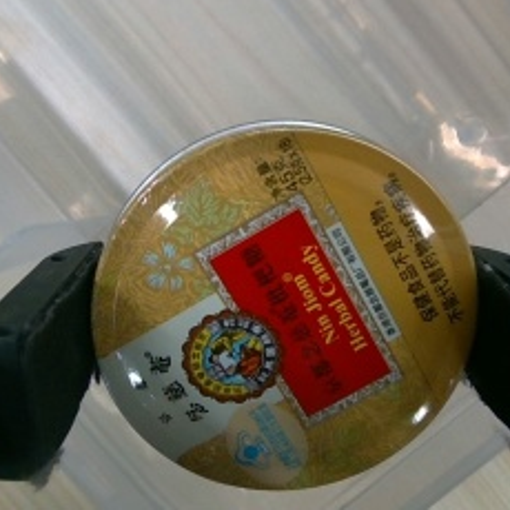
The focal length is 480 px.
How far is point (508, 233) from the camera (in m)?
0.200
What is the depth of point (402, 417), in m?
0.079
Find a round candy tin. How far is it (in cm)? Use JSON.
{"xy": [284, 289], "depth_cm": 7.3}
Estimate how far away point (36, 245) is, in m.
0.195
